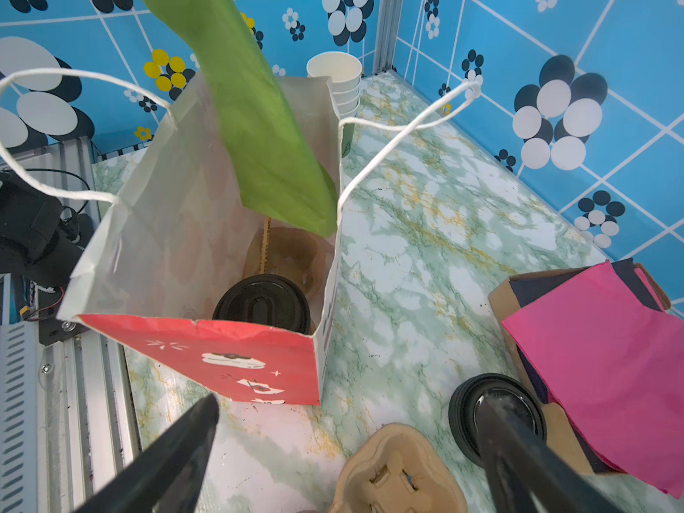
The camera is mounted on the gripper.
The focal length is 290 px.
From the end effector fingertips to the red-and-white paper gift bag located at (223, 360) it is 0.111 meters.
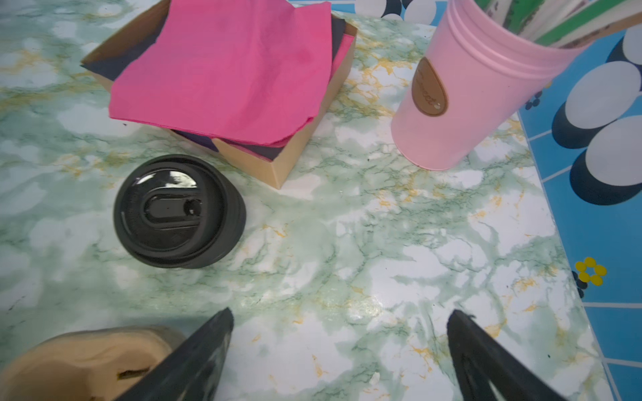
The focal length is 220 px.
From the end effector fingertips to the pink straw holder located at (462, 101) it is 0.194 meters.
